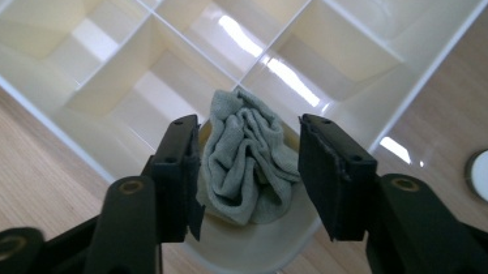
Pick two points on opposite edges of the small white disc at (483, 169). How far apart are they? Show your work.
Physical span ≈ 3.1 cm
Edge pixels: (483, 150), (483, 200)
Span in pixels = 200 - 150 = 50 px
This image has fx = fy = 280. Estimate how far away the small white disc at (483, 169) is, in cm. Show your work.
Distance = focal length · physical span / span in pixels = 280 · 3.1 / 50 = 17.4 cm
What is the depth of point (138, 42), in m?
0.152
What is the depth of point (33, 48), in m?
0.173
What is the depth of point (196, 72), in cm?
18.6
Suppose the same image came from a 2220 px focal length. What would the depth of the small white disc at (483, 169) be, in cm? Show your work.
Distance = focal length · physical span / span in pixels = 2220 · 3.1 / 50 = 137.6 cm
